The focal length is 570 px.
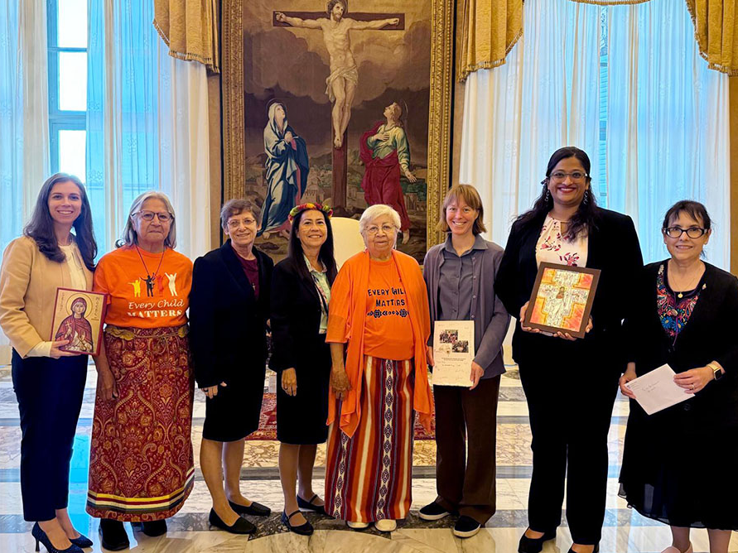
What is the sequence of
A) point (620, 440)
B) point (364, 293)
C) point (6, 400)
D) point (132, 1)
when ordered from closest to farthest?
point (364, 293) → point (620, 440) → point (6, 400) → point (132, 1)

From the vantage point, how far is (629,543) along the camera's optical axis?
2877 millimetres

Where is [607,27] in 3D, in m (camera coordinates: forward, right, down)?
(7.08, 2.98, -3.10)

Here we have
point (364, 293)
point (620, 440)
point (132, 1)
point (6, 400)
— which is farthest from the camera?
point (132, 1)

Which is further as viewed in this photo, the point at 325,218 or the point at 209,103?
the point at 209,103

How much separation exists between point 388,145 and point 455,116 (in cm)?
91

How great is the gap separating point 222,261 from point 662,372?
2.04 metres

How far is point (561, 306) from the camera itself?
2.40 meters

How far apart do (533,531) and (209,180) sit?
5568 mm

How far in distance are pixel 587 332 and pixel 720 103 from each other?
636 centimetres

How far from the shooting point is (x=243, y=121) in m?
7.02

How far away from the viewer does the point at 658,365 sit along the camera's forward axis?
241 cm

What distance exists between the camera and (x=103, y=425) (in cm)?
270

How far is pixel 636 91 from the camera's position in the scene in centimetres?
714

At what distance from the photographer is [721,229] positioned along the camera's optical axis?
7.28 m

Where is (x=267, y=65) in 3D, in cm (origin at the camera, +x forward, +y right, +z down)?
(698, -124, -256)

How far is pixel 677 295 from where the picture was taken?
2375 millimetres

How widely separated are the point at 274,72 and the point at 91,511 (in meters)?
5.59

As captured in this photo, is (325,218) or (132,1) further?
(132,1)

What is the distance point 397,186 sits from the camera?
23.5ft

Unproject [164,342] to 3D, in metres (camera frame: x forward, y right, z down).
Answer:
(2.71, -0.96, 0.31)

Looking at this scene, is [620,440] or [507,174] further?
[507,174]

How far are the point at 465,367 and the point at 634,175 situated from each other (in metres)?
5.57
